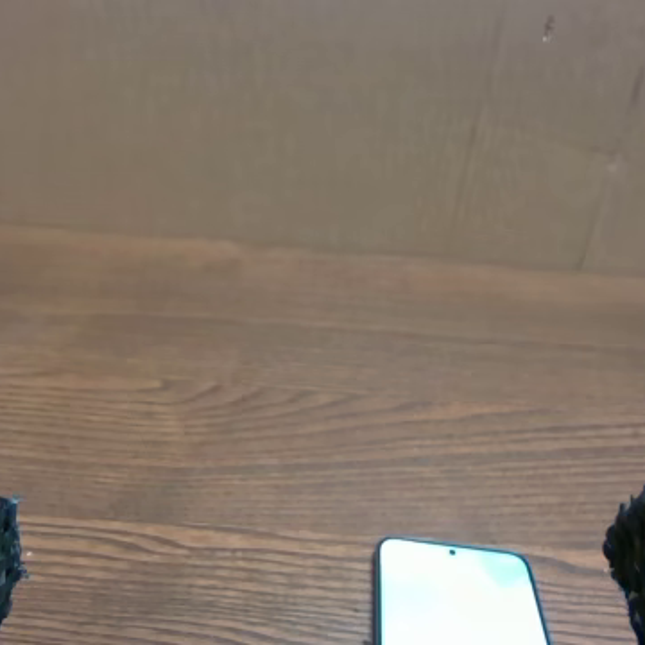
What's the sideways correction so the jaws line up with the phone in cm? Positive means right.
7.3

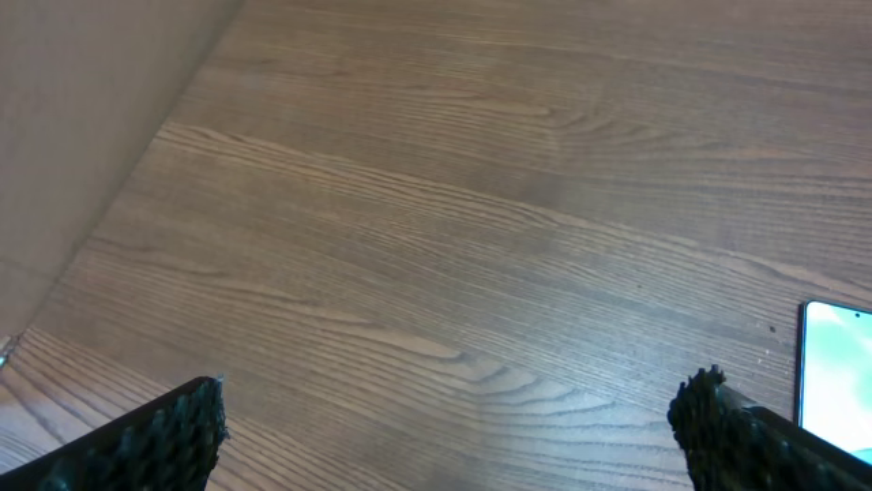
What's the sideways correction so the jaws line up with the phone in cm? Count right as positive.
32.0

